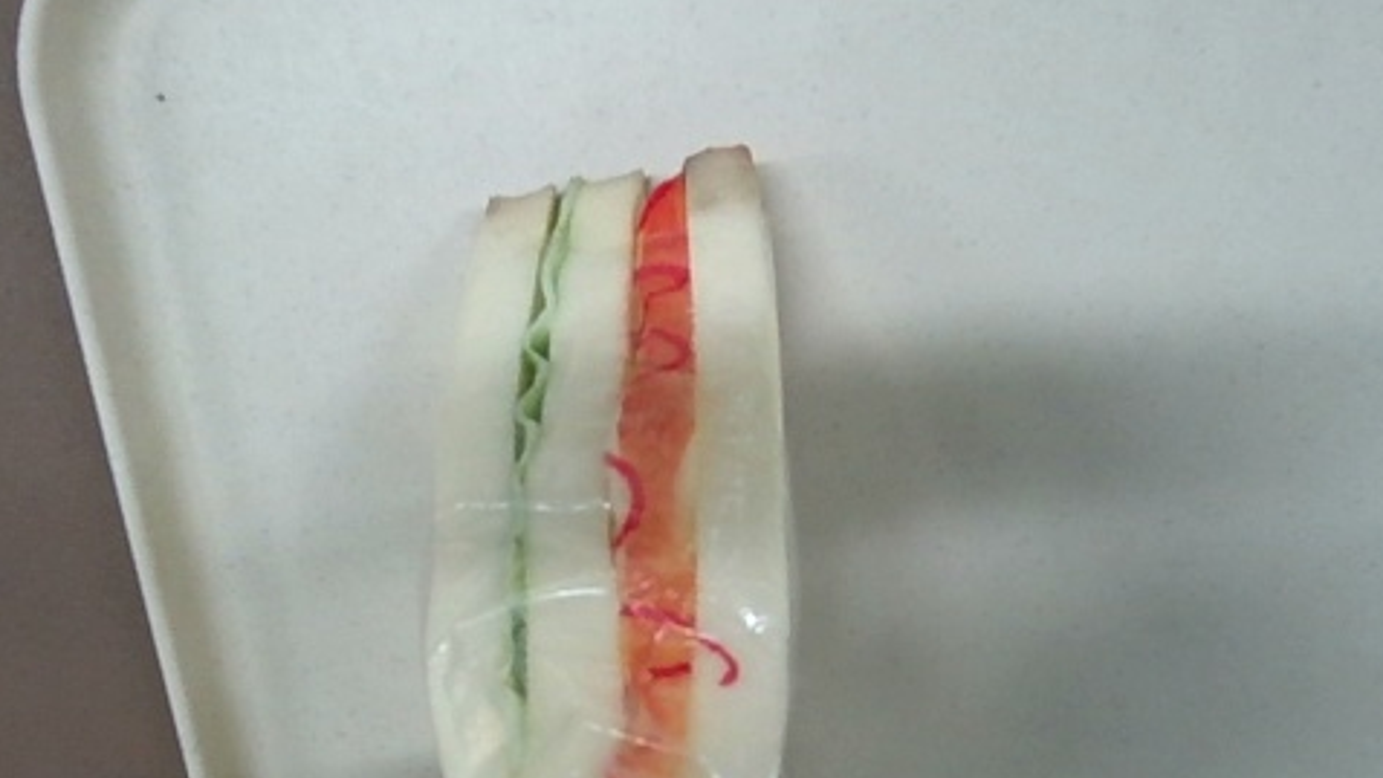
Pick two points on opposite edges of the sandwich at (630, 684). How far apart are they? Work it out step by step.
Physical span ≈ 4.7 cm
Opposite edges: (426, 684), (788, 684)
Span in the image = 788 - 426 = 362 px
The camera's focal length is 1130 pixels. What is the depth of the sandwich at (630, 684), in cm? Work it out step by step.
Distance = focal length * physical span / span in the image = 1130 * 4.7 / 362 = 14.7 cm
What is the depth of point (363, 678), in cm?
21.8
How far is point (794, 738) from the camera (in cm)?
21.8
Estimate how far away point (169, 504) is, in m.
0.207
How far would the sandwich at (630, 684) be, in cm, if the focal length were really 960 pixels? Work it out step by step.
Distance = focal length * physical span / span in the image = 960 * 4.7 / 362 = 12.5 cm
